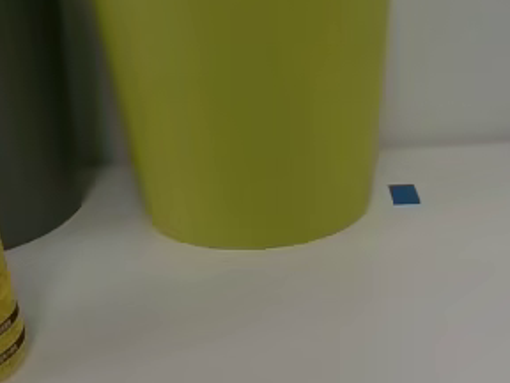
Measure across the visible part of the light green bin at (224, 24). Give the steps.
Real size ≈ 16.8 cm
Endpoints: (100, 24), (386, 24)
Size in pixels = 386 - 100 = 286 px
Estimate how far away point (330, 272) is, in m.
0.400
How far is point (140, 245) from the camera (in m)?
0.444
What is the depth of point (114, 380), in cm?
31.6
